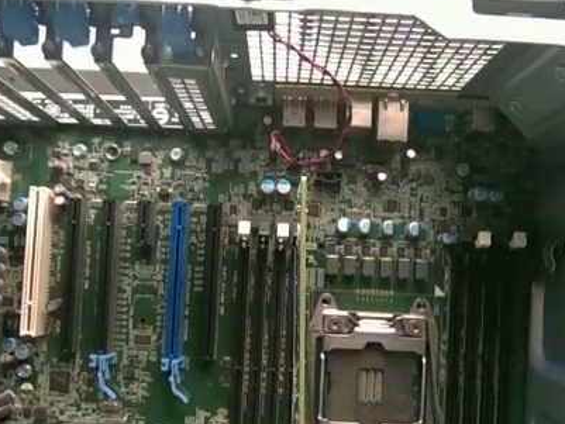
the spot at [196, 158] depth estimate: 34 centimeters
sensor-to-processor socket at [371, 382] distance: 32 centimeters
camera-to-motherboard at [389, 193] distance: 34 centimeters
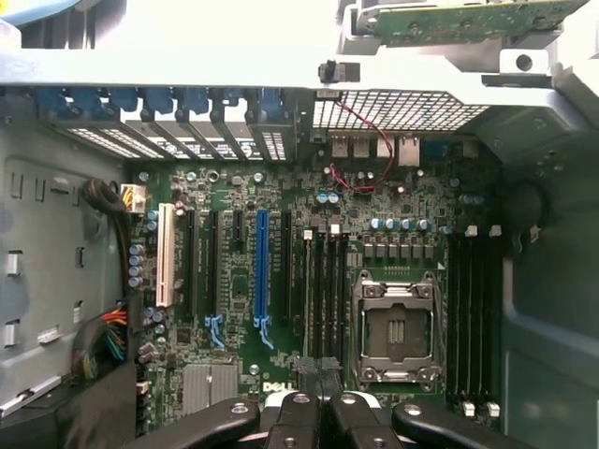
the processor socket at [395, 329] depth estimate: 32 centimeters
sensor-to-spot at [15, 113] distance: 20 centimeters
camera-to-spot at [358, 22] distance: 29 centimeters
